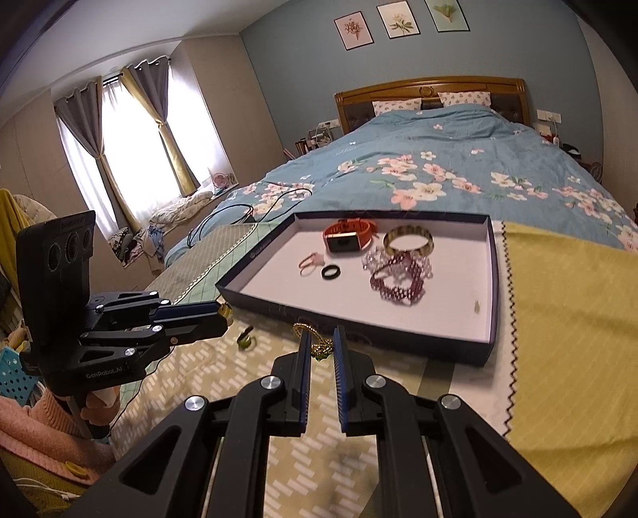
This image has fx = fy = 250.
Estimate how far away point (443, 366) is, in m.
0.16
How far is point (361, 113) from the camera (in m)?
1.91
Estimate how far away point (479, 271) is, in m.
0.22
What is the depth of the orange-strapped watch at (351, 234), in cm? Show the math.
Real span ≈ 6.5 cm
Endpoints: (323, 237), (374, 233)
Apparent span = √((374 − 323)² + (237 − 233)²) = 51 px
Distance from the camera = focal length × real span ÷ apparent span = 250 × 6.5 ÷ 51 = 31.9 cm
